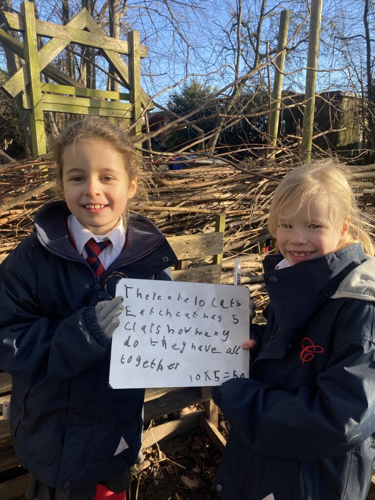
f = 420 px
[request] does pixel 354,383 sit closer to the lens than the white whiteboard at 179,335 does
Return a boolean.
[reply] True
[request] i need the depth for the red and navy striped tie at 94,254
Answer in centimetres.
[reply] 98.6 cm
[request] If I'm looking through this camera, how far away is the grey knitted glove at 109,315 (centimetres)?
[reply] 86.3 cm
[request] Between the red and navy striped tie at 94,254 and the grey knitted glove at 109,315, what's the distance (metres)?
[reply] 0.183 m
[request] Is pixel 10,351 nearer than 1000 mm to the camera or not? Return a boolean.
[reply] True
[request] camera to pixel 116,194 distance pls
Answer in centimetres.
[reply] 96.4 cm
